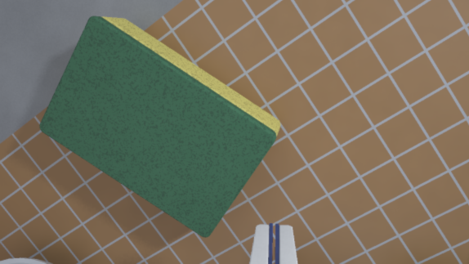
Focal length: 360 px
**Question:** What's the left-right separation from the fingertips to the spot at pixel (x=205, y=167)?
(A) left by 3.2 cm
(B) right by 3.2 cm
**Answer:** A

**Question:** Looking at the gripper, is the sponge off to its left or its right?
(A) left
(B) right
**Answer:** A

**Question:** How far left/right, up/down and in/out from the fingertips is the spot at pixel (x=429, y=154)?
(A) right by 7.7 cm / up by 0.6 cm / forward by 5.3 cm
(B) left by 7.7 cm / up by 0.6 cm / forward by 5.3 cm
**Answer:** A

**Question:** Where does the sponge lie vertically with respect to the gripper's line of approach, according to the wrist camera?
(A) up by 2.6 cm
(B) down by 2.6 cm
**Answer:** A

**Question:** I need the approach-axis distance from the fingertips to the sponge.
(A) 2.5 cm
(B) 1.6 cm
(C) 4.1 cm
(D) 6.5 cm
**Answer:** C

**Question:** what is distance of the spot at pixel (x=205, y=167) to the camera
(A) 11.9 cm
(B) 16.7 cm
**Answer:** B

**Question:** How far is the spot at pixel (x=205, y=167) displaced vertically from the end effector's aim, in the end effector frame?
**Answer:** up by 0.6 cm

